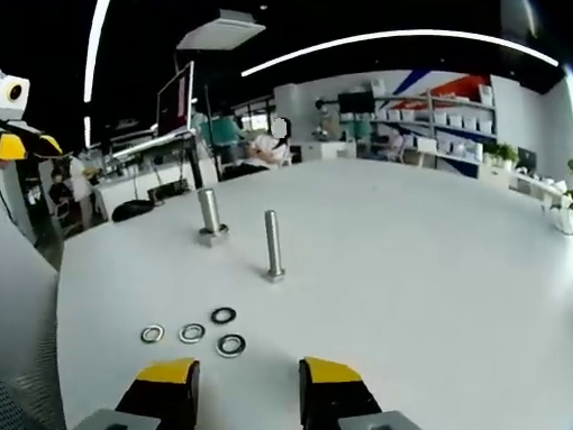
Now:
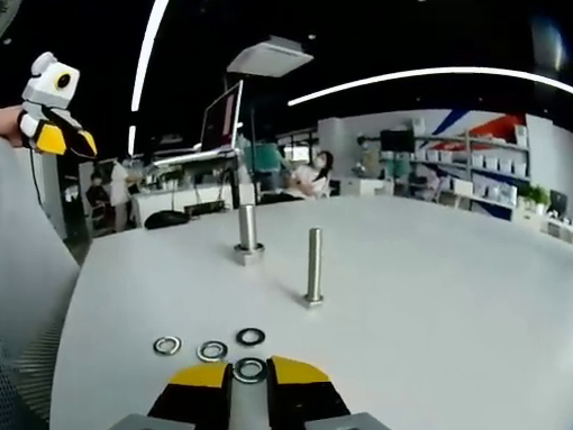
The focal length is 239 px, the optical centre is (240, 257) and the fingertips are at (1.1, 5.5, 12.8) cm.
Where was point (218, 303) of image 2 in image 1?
[191, 288]
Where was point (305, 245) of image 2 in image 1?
[263, 227]
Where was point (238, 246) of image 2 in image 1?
[203, 229]
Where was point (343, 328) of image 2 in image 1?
[306, 298]
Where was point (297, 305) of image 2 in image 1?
[262, 281]
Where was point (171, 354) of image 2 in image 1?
[157, 341]
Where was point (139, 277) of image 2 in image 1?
[115, 272]
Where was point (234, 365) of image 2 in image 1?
[213, 344]
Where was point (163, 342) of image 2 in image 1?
[148, 332]
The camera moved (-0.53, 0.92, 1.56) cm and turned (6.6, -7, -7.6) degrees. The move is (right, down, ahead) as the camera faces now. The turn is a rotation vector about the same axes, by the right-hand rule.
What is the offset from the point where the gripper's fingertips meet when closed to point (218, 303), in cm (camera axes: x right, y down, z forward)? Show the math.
Match in image 1: (191, 288)
Lens distortion: small
Corrected for the turn = (191, 288) rotated by (-6.6, 7, 7.6) degrees = (215, 311)
Disparity in y = 311 − 303 = 8 px, too small to triangulate
Estimated depth ≈ 18.8 cm
Right of the camera = (x − centre x) × depth ÷ focal length = (218 − 240) × 18.8 ÷ 239 = -1.7 cm
Down from the camera = (y − centre y) × depth ÷ focal length = (303 − 257) × 18.8 ÷ 239 = 3.6 cm
Offset = (right, down, depth) − fingertips = (-1.7, 3.6, 18.8) − (1.1, 5.5, 12.8) = (-2.8, -1.9, 6.0) cm
Would closing now pinch that exact spot? no
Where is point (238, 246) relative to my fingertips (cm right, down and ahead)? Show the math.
Match in image 1: (203, 229)
Lens distortion: small
Corrected for the turn = (203, 229) rotated by (-6.6, 7, 7.6) degrees = (235, 254)
Disparity in y = 254 − 246 = 8 px, too small to triangulate
Estimated depth ≈ 27.4 cm
Right of the camera = (x − centre x) × depth ÷ focal length = (238 − 240) × 27.4 ÷ 239 = -0.2 cm
Down from the camera = (y − centre y) × depth ÷ focal length = (246 − 257) × 27.4 ÷ 239 = -1.3 cm
Offset = (right, down, depth) − fingertips = (-0.2, -1.3, 27.4) − (1.1, 5.5, 12.8) = (-1.3, -6.8, 14.6) cm
Would closing now pinch that exact spot? no
